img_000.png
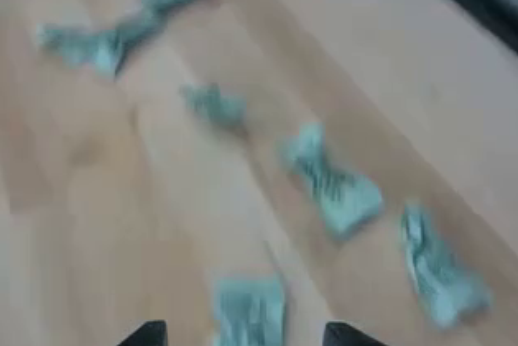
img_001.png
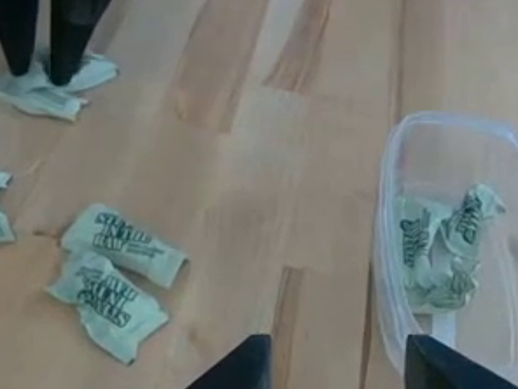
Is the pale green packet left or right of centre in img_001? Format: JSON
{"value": "left"}
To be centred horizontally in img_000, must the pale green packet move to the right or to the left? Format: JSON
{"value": "left"}
